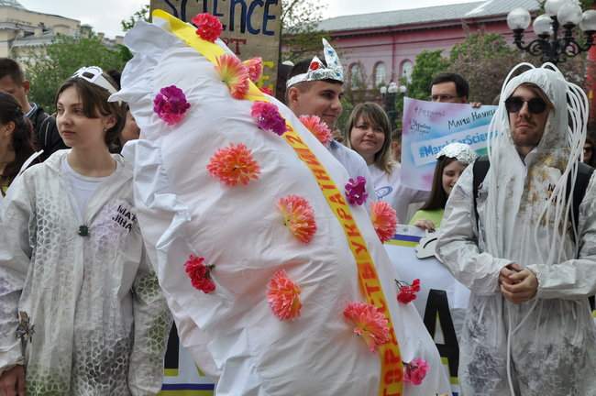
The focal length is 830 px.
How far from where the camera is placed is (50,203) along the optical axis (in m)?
3.31

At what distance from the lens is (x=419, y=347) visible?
120 inches

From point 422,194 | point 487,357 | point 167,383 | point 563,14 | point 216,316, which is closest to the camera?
point 216,316

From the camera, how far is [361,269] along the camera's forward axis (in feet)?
9.55

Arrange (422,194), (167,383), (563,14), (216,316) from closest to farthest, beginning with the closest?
(216,316) → (167,383) → (422,194) → (563,14)

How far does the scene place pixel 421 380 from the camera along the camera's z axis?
9.68 ft

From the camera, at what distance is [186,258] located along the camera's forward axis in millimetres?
2957

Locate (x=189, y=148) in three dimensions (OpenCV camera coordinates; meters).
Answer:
(-0.39, -0.18, 3.02)

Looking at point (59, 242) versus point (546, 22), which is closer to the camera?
point (59, 242)

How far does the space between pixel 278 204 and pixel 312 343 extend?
49 cm

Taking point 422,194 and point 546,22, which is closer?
point 422,194

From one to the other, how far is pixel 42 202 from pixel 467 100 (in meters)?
4.16

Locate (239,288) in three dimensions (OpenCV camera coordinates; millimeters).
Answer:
(-204, 317, 2918)

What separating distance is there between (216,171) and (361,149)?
117 inches

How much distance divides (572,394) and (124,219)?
2.06 metres

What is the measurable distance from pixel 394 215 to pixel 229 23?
7.53 ft

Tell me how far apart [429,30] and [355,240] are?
5543cm

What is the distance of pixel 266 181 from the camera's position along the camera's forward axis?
2.96m

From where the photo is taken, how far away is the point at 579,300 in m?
3.68

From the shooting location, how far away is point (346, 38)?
200 feet

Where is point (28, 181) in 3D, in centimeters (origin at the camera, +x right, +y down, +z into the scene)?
(-109, -7, 338)

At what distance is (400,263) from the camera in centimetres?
506

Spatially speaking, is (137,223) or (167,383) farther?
(167,383)
